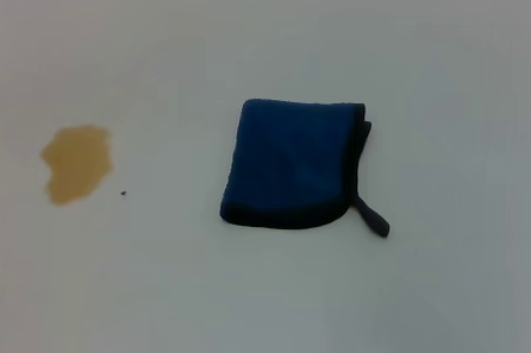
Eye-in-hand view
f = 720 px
Prompt: The stain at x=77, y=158 stays where it is. Does the blue rag need to be moved left or right to reach it?
Response: Left.

Prompt: Assess: is the stain too wide for a finger spread of 100 mm?
Response: No.

